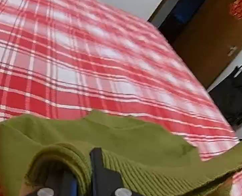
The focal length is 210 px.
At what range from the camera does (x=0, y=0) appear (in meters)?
0.47

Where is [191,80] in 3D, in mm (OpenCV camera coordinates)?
(365, -87, 1009)

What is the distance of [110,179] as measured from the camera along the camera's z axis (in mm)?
87

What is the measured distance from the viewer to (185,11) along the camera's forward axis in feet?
13.08

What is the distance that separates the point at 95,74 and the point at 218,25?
8.589 ft

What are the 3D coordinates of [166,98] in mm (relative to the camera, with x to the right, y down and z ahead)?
(141, 2, 617)

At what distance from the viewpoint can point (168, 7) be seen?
4.05 meters

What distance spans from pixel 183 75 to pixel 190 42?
6.968 ft

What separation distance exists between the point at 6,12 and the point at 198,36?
109.69 inches

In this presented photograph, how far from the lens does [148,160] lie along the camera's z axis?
0.35 m

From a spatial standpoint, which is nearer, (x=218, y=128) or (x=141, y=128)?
(x=141, y=128)

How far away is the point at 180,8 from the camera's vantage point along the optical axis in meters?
4.07

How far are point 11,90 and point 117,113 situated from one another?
8.58 inches

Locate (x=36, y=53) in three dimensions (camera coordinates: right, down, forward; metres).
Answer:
(-0.173, -0.095, 0.394)

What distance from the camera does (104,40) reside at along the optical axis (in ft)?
2.27

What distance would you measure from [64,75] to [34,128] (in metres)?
0.18

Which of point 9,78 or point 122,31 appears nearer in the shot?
point 9,78

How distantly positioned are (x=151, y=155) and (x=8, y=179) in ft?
0.86

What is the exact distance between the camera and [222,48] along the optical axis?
2397mm

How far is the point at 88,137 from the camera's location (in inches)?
12.29

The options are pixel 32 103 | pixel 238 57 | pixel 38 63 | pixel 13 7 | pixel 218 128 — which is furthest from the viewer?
pixel 238 57

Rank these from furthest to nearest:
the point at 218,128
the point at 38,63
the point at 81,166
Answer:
the point at 218,128 > the point at 38,63 > the point at 81,166

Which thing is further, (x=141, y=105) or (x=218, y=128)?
(x=218, y=128)
